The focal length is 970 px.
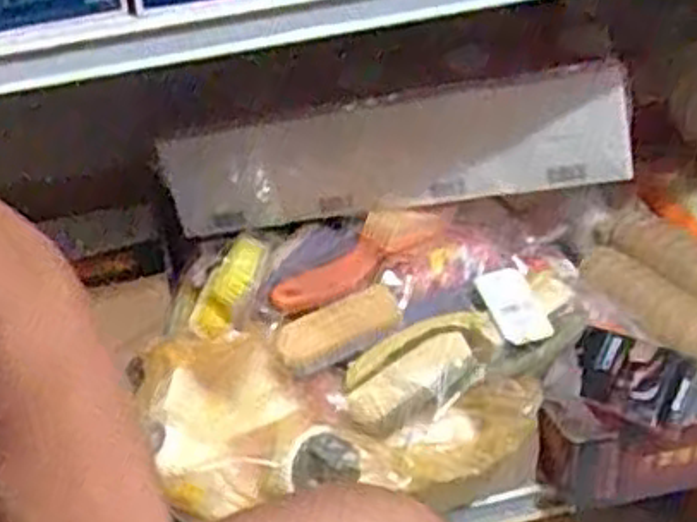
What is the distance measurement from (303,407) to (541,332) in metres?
0.197

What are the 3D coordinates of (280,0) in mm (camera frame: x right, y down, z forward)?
(-45, -173, 639)

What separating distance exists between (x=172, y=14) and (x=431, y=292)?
0.329 metres

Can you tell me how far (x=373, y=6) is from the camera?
2.128 feet

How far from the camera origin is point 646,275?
3.004ft

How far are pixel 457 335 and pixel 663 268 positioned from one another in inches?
9.49

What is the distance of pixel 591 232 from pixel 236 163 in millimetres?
339

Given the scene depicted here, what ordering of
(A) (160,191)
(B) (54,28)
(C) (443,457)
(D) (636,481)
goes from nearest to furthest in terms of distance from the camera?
(B) (54,28) < (C) (443,457) < (D) (636,481) < (A) (160,191)

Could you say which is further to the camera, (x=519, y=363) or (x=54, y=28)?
(x=519, y=363)

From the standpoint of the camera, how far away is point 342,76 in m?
0.834

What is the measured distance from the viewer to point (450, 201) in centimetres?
87.8

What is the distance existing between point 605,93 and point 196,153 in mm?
358

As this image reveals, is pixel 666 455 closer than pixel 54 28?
No

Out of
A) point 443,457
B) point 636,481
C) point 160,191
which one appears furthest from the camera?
point 160,191

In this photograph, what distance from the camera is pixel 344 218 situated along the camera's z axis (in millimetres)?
866

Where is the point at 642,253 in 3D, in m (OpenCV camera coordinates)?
(0.270, -0.008, 0.936)

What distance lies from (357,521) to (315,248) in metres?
0.352

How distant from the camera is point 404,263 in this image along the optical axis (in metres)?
0.847

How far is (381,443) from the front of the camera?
2.423 feet

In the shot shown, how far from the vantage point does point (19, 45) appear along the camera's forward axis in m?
0.621

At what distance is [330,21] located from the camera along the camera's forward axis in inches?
25.45

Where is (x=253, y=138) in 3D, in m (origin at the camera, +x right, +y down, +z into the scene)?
(-0.084, -0.109, 0.856)

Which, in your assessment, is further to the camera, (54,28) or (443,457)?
(443,457)
